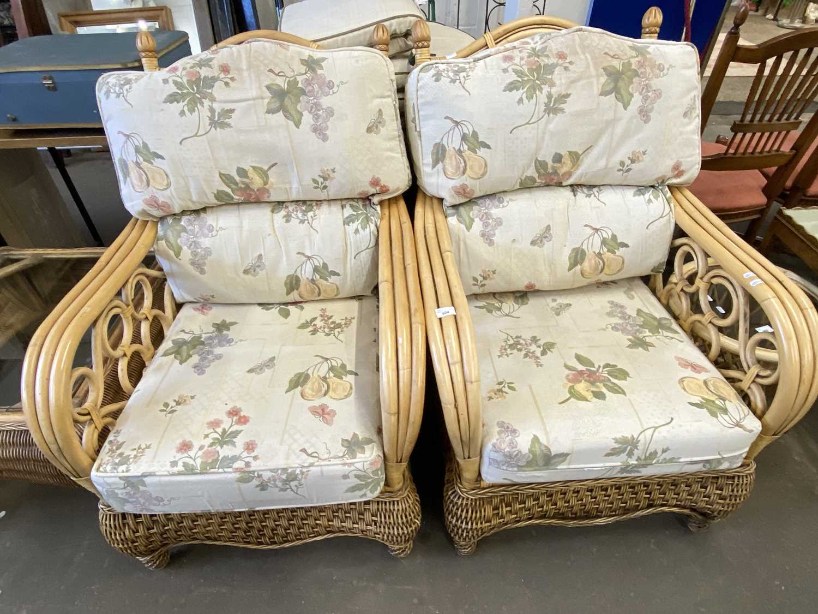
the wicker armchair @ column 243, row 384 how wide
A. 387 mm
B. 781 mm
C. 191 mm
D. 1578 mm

B. 781 mm

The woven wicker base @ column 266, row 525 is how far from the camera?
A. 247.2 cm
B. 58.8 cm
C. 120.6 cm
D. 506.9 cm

C. 120.6 cm

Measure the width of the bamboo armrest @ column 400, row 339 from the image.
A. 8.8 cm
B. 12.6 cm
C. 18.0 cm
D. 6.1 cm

A. 8.8 cm

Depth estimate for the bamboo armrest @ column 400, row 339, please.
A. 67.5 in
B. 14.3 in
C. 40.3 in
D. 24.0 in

C. 40.3 in

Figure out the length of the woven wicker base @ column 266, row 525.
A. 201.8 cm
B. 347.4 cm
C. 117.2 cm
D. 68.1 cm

D. 68.1 cm

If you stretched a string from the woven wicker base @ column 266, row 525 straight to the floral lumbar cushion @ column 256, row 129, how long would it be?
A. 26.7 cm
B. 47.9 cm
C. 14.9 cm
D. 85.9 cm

D. 85.9 cm

